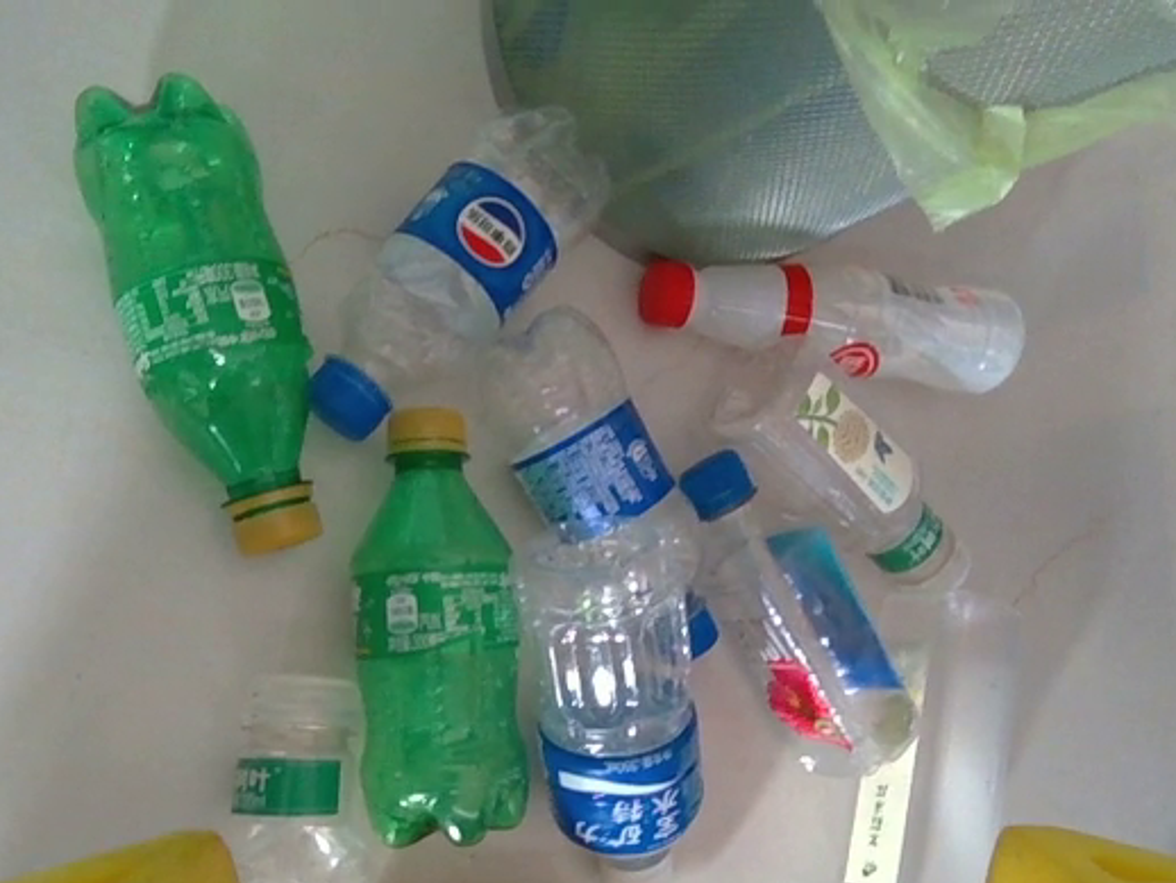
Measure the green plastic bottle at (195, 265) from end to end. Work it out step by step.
True span: about 15.3 cm
Endpoints: (147, 104), (279, 548)
Apparent span = sqrt((279 - 147)^2 + (548 - 104)^2) = 463 px
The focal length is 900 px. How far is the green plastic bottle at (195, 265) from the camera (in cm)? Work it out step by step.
Depth = focal length * true span / apparent span = 900 * 15.3 / 463 = 29.7 cm
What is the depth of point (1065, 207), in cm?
59.9
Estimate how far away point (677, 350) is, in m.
0.440
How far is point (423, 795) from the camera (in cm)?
31.1
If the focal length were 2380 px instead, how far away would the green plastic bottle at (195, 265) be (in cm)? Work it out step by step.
Depth = focal length * true span / apparent span = 2380 * 15.3 / 463 = 78.6 cm
